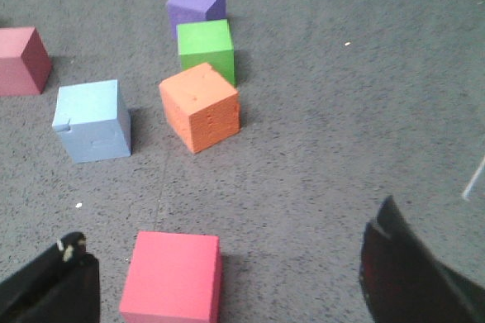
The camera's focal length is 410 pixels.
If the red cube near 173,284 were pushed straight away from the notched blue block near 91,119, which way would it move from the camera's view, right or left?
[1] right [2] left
1

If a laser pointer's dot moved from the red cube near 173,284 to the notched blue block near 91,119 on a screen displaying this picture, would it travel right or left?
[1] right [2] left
2

